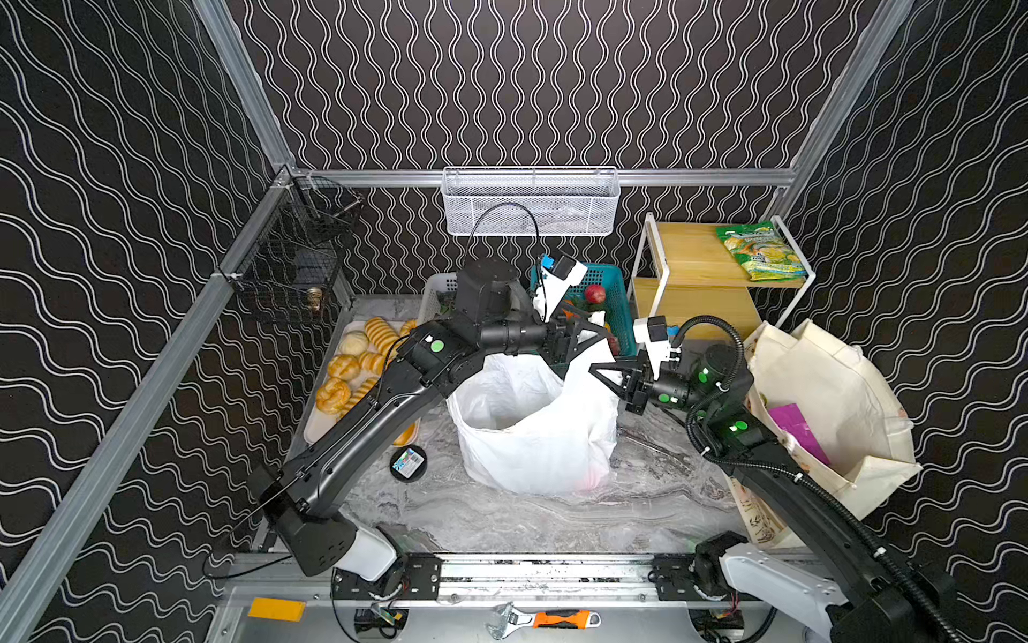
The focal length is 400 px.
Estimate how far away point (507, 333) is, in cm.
52.6
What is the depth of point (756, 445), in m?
0.539
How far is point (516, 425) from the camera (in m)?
0.692
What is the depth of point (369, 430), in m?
0.428
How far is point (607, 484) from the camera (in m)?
0.871
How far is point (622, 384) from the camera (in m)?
0.645
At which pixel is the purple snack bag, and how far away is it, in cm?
(790, 417), 81.1 cm
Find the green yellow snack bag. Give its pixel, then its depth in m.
(764, 255), 0.801 m
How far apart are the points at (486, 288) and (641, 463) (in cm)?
65.0
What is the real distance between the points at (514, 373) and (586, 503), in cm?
32.5
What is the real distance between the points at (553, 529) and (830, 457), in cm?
56.3
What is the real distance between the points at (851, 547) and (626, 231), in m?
0.848
